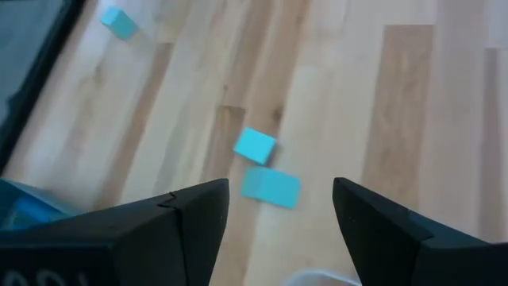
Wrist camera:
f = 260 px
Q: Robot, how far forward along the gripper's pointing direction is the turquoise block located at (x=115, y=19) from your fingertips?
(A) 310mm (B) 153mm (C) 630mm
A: A
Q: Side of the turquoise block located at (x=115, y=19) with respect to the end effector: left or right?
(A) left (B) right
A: A
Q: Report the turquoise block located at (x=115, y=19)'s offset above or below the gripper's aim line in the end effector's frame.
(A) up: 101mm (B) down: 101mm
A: A
